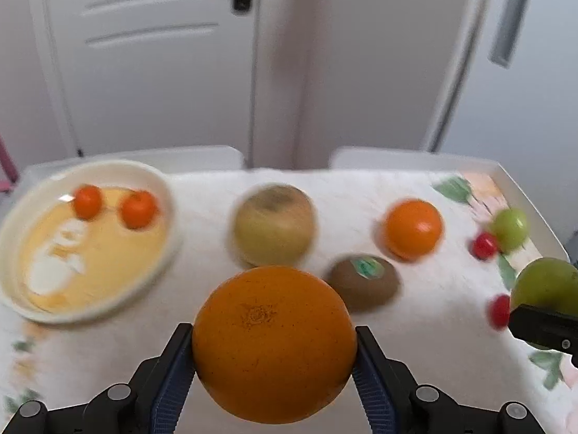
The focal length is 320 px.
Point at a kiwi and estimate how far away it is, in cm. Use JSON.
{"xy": [364, 281], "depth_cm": 23.3}
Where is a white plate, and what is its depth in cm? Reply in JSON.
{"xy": [101, 173], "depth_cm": 31.1}
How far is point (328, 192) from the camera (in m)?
0.350
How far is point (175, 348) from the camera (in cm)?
9.6
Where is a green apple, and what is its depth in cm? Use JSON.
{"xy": [509, 225], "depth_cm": 29.0}
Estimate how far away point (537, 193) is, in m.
0.570
